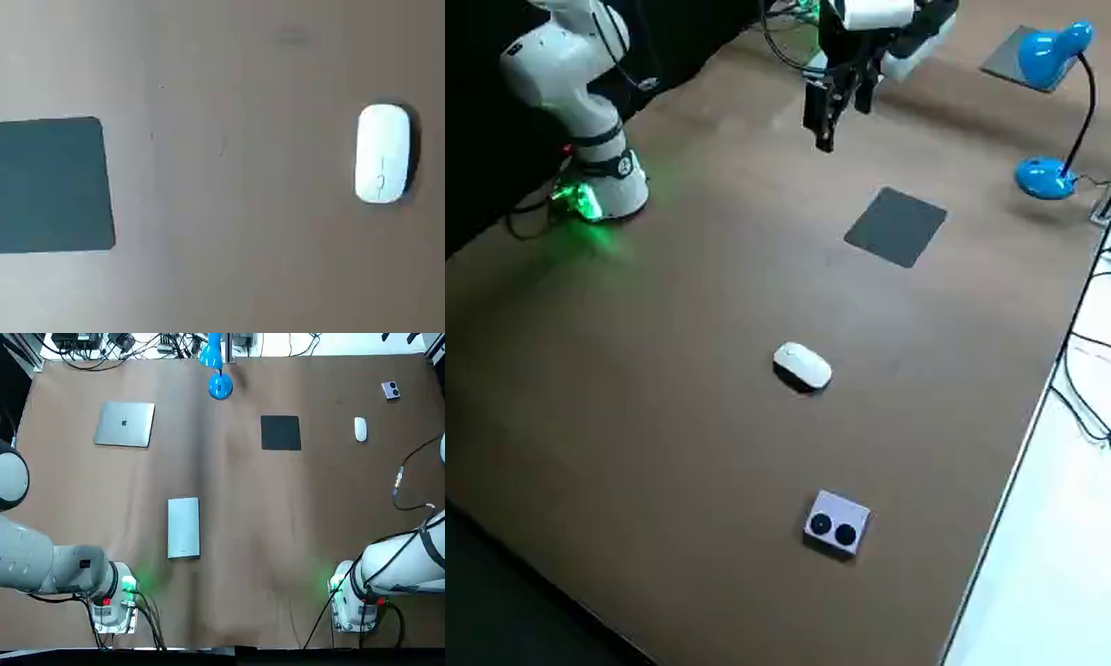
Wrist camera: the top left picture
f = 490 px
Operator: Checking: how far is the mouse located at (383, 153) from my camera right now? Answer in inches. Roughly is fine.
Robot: about 21 inches
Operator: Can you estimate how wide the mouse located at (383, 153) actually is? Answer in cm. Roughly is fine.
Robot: about 6 centimeters
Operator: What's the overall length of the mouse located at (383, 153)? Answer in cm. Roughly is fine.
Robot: about 11 centimeters
